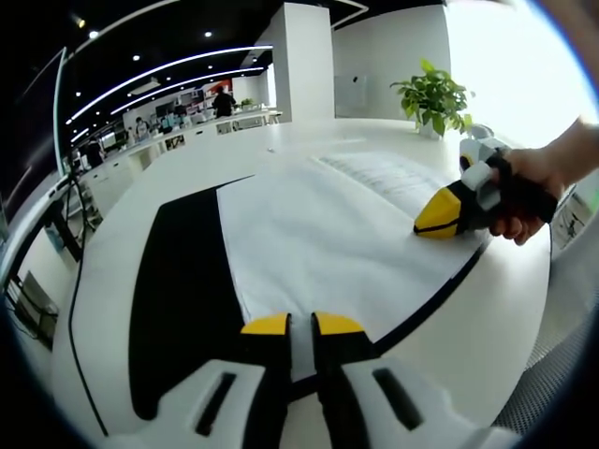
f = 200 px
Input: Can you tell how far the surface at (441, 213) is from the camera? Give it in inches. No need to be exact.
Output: 6
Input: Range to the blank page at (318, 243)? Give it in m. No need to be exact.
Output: 0.18
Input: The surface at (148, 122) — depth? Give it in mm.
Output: 3719
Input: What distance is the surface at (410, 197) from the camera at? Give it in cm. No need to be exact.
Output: 22
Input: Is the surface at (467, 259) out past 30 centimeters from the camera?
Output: No
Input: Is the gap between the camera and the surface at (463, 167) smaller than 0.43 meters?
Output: Yes
